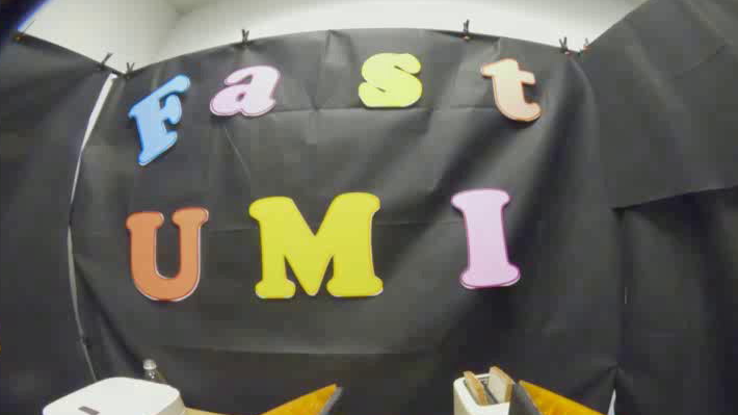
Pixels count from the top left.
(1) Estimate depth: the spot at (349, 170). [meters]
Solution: 0.927 meters
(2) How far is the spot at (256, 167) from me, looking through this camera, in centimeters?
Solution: 93.4 centimeters
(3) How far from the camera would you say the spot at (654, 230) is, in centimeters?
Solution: 69.3 centimeters
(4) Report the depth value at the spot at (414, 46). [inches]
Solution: 40.9 inches
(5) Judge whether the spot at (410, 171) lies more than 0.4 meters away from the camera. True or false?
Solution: true
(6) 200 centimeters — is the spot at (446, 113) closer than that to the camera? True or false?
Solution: true
